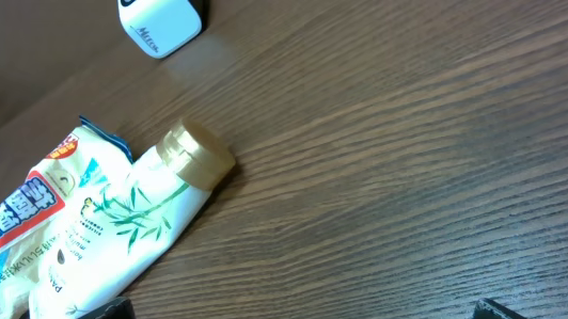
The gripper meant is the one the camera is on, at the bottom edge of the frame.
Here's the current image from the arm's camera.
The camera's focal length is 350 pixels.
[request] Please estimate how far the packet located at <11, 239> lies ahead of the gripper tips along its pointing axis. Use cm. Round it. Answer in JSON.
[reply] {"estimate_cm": 17}
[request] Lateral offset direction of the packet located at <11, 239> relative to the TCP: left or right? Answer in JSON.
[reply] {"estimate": "left"}
